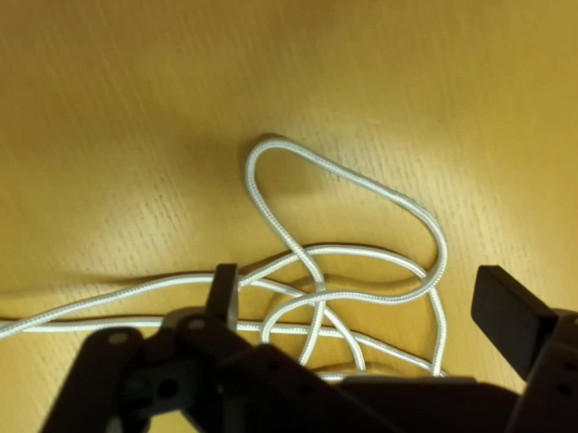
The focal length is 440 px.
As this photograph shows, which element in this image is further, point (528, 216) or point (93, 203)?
point (528, 216)

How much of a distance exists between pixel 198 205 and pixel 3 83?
12.8cm

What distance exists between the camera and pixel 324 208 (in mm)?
290

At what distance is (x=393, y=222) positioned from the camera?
0.299m

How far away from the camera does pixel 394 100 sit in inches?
10.94

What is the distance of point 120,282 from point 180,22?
0.163 metres

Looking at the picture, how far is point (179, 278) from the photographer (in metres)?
0.282

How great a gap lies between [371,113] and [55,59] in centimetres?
18.6

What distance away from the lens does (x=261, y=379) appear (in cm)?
8.7

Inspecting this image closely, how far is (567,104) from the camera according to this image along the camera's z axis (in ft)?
0.969

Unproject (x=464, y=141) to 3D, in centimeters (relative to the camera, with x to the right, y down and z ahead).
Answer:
(11.4, -4.9, 29.2)

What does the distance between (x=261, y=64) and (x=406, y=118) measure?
0.320ft

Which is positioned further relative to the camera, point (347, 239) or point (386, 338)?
point (386, 338)

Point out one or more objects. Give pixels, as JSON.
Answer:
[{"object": "ropes", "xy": [320, 296]}]

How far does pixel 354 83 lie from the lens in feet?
0.891

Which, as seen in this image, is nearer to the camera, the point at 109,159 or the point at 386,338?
the point at 109,159

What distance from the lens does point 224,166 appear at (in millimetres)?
273

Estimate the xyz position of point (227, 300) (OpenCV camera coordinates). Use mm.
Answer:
(-18, 25, 129)
